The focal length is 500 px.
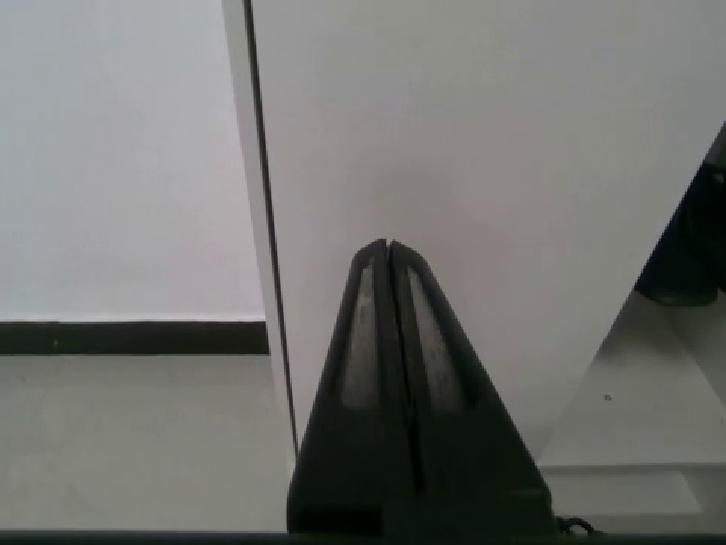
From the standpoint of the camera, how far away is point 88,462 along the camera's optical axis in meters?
0.679

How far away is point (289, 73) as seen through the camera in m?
0.241

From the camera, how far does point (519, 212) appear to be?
0.311 meters

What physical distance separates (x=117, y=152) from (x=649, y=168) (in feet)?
1.799

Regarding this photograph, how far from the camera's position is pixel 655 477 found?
68.2 centimetres

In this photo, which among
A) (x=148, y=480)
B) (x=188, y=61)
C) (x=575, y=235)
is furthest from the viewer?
(x=148, y=480)

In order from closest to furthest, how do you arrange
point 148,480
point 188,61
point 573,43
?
point 573,43 < point 188,61 < point 148,480

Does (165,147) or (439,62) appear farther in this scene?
(165,147)

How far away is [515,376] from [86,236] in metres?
0.573

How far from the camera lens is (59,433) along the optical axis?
2.317 ft

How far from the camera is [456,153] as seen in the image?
0.279 meters

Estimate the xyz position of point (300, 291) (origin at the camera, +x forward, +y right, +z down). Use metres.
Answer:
(0.338, -0.043, 0.013)

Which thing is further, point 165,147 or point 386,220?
point 165,147

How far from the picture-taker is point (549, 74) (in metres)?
0.254

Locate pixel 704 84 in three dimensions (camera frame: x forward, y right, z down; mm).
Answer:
(265, 178, -98)

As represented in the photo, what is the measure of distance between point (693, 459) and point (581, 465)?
0.422ft

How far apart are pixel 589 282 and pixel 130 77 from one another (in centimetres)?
49.4

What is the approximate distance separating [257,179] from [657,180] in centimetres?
23.6

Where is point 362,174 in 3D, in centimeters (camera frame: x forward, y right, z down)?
(28.2, -0.1, -5.5)

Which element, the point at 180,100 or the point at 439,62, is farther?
the point at 180,100

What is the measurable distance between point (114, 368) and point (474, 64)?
75.1 cm

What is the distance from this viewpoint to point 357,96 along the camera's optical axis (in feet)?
0.826

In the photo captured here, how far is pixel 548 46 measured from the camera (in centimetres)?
24.4
